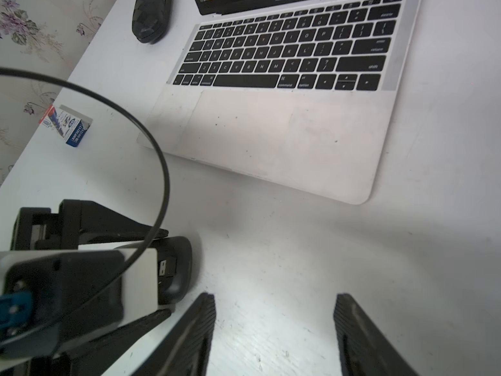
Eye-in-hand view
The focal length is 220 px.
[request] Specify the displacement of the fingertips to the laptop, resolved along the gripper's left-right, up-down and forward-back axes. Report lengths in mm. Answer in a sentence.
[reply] I'd say 2 mm to the right, 52 mm up and 171 mm forward.
